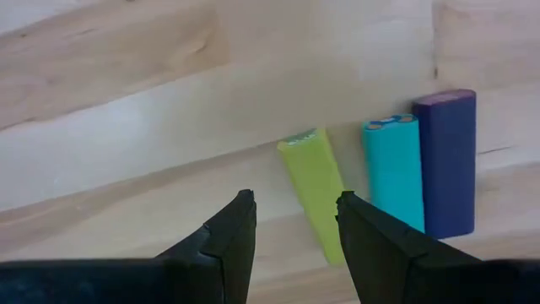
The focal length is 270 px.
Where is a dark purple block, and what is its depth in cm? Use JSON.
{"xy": [443, 110], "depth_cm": 12.1}
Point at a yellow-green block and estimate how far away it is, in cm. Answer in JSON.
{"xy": [306, 149], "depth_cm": 13.5}
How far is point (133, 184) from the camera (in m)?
0.161
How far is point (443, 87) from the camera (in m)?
0.130
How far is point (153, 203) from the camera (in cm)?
16.5
